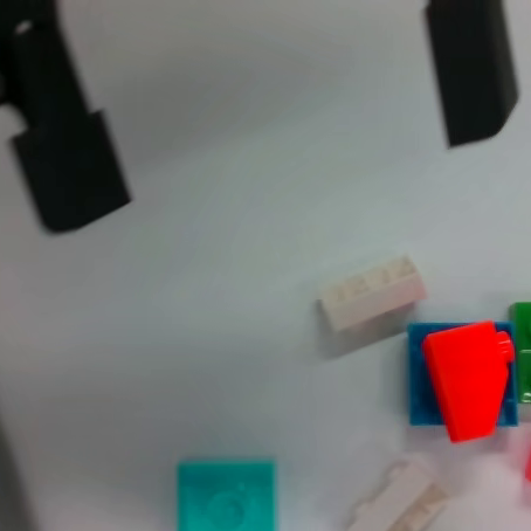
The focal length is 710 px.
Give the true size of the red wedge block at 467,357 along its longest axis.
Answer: About 0.031 meters.
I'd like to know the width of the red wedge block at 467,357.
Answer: About 0.021 meters.
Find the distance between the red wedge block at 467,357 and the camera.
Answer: About 0.206 meters.
